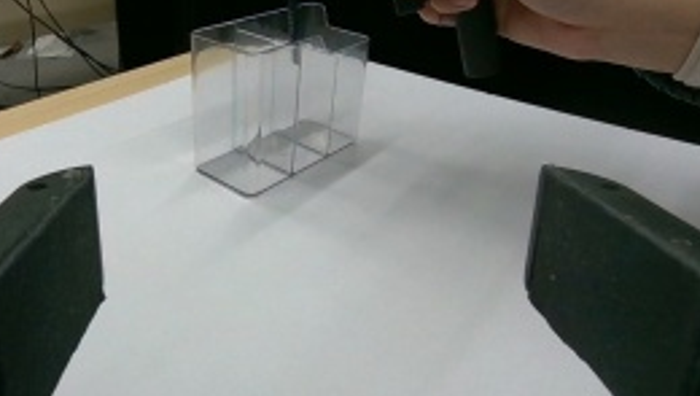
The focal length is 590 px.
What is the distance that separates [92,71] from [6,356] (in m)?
1.768

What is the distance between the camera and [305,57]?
37.0 centimetres

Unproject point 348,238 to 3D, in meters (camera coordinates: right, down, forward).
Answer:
(-0.002, 0.024, 0.364)

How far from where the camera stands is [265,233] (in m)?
0.357

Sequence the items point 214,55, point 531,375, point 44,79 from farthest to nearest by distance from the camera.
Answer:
point 44,79 → point 214,55 → point 531,375

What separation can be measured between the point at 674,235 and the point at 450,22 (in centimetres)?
33.6

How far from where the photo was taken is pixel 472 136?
1.676 feet

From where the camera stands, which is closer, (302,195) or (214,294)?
(214,294)

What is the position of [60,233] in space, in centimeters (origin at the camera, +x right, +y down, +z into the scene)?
(-4.2, 0.5, 7.9)

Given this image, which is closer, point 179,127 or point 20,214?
point 20,214

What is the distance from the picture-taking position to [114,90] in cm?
56.3

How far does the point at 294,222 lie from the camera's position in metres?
0.372

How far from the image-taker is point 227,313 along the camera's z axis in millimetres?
296

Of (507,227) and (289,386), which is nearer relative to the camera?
(289,386)

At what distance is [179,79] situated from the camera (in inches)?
21.88

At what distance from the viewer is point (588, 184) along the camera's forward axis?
97 millimetres

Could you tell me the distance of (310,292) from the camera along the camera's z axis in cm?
31.8

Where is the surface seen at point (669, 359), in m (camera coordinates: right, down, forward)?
(0.038, 0.020, 0.079)

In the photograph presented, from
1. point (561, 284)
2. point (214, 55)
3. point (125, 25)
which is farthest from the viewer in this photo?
point (125, 25)

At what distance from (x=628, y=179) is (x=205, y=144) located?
318 mm

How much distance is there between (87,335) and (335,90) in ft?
0.760

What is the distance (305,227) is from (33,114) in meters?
0.301
